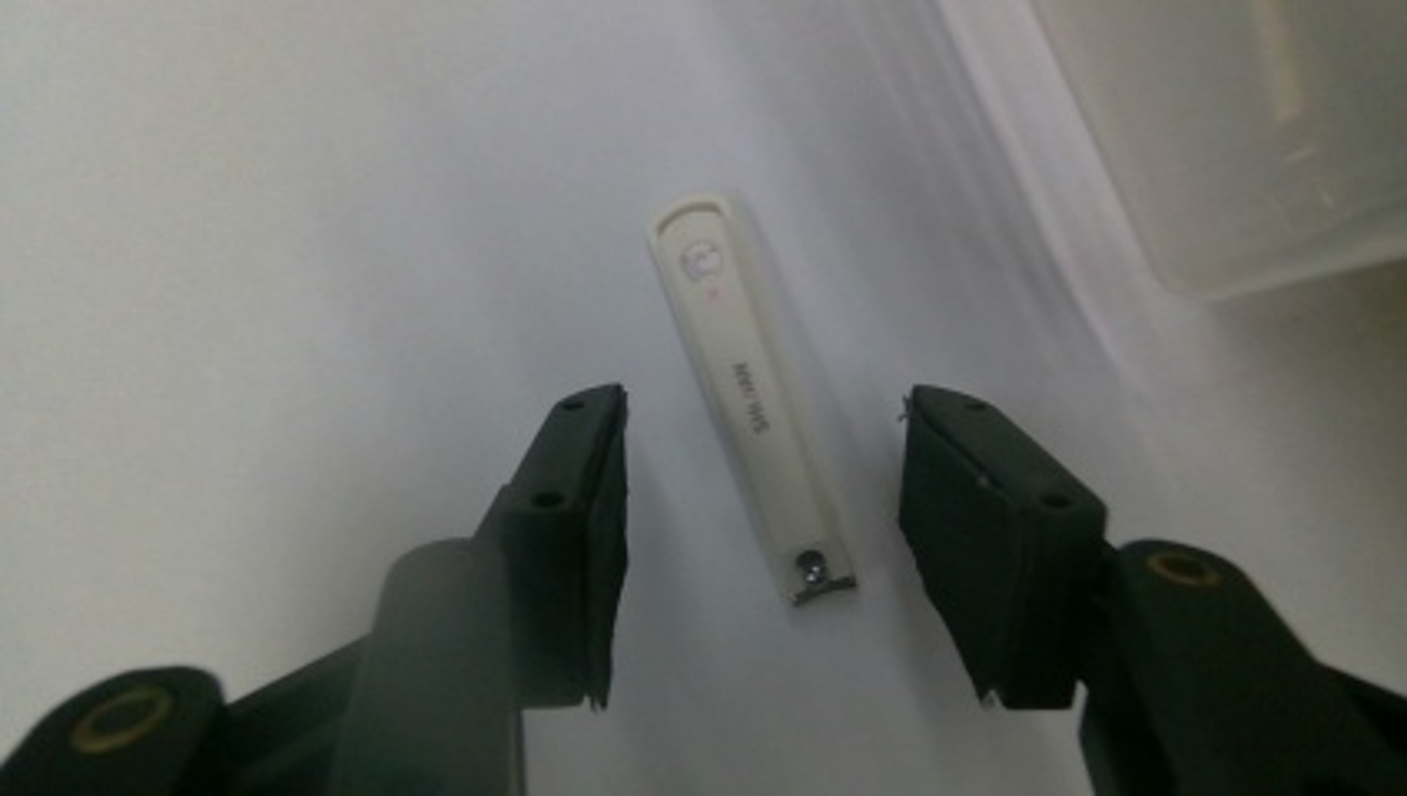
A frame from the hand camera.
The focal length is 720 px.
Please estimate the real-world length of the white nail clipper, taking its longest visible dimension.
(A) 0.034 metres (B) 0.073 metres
(B)
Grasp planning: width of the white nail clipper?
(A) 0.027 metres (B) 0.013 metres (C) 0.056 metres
(B)
